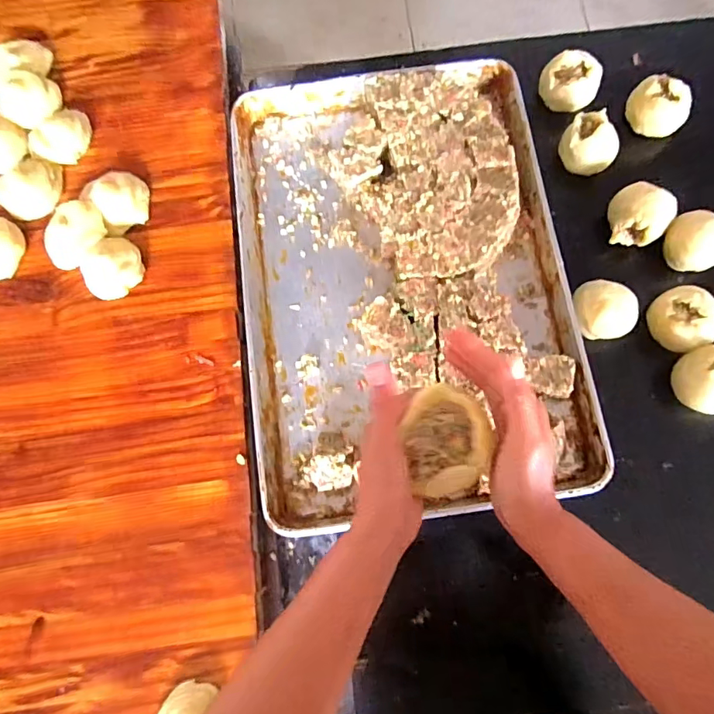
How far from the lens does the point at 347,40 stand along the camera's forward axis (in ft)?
5.62

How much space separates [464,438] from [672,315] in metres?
0.39

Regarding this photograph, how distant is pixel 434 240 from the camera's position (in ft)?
2.02

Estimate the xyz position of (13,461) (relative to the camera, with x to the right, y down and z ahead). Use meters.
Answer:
(-0.413, 0.127, 0.611)

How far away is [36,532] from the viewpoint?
22.85 inches

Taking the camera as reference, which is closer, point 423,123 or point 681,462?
point 681,462

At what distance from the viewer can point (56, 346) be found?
2.106 ft

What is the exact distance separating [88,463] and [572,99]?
0.80 m

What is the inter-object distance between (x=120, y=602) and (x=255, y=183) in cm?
56.4

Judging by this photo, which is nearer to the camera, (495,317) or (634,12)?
(495,317)

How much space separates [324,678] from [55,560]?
0.41 m

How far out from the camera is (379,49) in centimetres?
170.1

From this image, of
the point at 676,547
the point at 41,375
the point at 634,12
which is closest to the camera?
the point at 676,547

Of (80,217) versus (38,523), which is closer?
(38,523)

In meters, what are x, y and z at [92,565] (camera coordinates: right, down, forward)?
(-0.300, 0.239, 0.569)

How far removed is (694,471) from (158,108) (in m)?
0.88

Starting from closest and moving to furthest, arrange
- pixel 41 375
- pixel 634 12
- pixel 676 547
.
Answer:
1. pixel 676 547
2. pixel 41 375
3. pixel 634 12

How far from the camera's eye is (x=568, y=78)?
672 mm

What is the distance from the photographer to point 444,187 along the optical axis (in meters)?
0.63

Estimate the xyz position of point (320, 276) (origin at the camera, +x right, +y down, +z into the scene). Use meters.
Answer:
(-0.049, -0.109, 0.676)

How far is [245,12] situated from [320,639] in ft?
6.61

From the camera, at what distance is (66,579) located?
567 millimetres

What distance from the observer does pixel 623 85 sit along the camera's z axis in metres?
0.75
